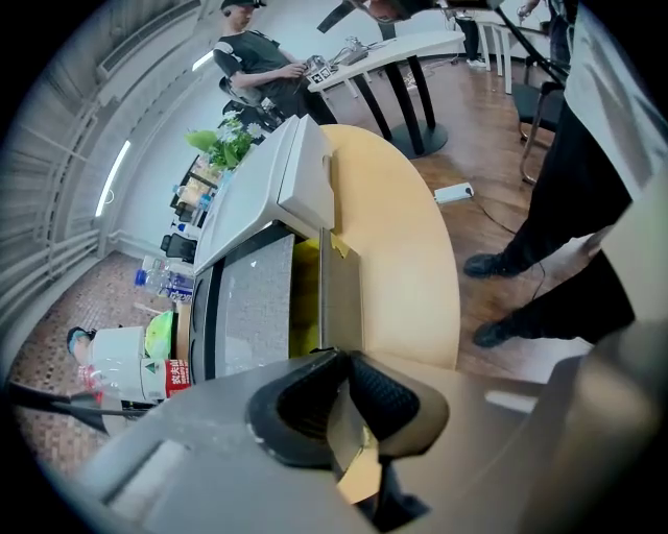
Q: Camera-to-point at (213, 371) range?
(A) 245 mm
(B) 129 mm
A: B
Q: Which is the far one, the point at (321, 252) or the point at (219, 329)?
(A) the point at (321, 252)
(B) the point at (219, 329)
A: B
Q: Would you say the point at (423, 234) or the point at (271, 347) is farther from the camera?
(A) the point at (423, 234)
(B) the point at (271, 347)
A: A
Q: Compute the norm of the vector from the point at (271, 347) to the dark lid at (252, 304).
(A) 20 mm
(B) 42 mm
(C) 9 mm
(D) 4 mm
A: B
